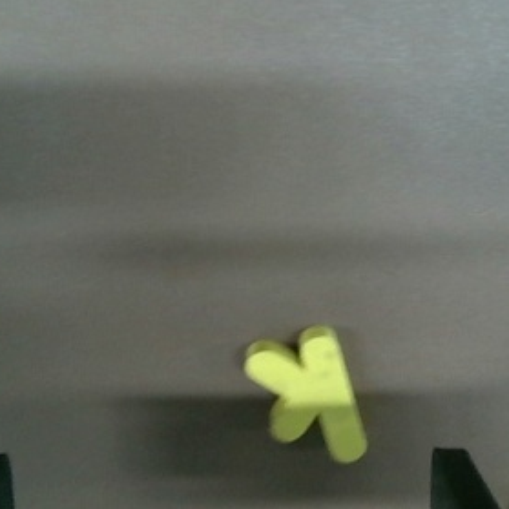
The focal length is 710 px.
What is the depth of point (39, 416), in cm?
17.5
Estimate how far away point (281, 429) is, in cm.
17.2
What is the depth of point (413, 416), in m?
0.18
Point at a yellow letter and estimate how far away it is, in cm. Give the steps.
Position in the image: (311, 382)
Edges: (273, 410), (350, 389)
Apparent span = √((350 − 273)² + (410 − 389)²) = 80 px
Actual span ≈ 2.0 cm
Distance = focal length × actual span / apparent span = 710 × 2.0 / 80 = 17.8 cm
